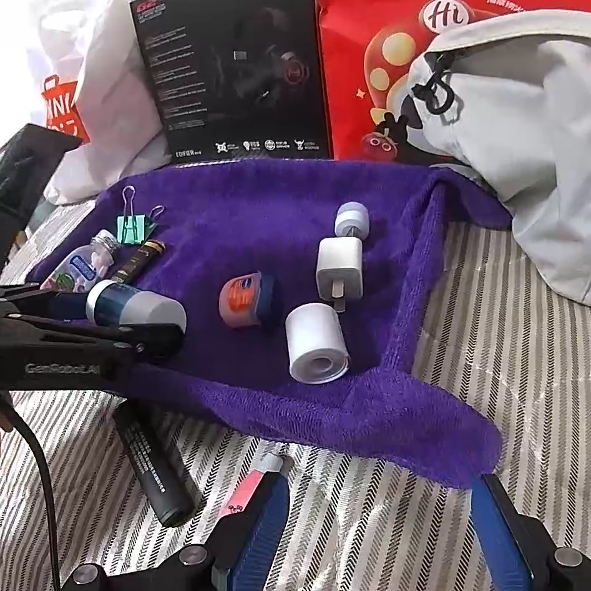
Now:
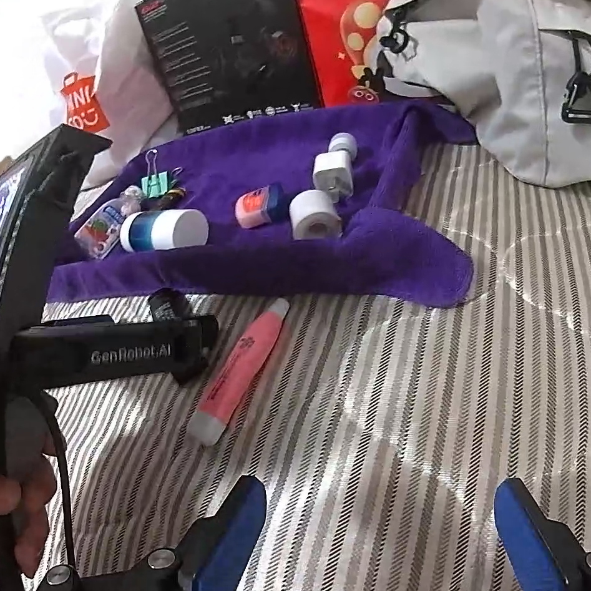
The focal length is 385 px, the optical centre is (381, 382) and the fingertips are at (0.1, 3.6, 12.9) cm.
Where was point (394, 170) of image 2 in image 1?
[418, 292]
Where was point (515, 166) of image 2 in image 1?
[552, 277]
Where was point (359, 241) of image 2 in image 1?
[376, 424]
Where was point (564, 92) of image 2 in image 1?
out of view
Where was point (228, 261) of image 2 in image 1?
[213, 401]
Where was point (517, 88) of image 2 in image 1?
[581, 196]
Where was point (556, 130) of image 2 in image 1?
out of view
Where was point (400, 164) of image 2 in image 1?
[425, 280]
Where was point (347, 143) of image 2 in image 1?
[359, 220]
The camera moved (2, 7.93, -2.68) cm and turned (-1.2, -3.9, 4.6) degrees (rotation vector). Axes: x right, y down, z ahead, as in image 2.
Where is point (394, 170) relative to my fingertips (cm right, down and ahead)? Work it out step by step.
In image 1: (418, 292)
Lens distortion: too large to triangulate
Estimated depth ~ 21.3 cm
Right of the camera ~ 0.8 cm
Down from the camera ~ -13.2 cm
From the fingertips = (right, down, depth) - fingertips = (0.8, -13.2, 21.3) - (0.1, 3.6, 12.9) = (0.7, -16.8, 8.4) cm
Between the fingers? no
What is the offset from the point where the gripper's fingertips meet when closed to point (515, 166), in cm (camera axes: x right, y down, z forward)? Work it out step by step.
In image 1: (552, 277)
Lens distortion: too large to triangulate
Estimated depth ~ 24.3 cm
Right of the camera ~ 10.1 cm
Down from the camera ~ -16.2 cm
From the fingertips = (right, down, depth) - fingertips = (10.1, -16.2, 24.3) - (0.1, 3.6, 12.9) = (10.0, -19.8, 11.4) cm
Between the fingers? no
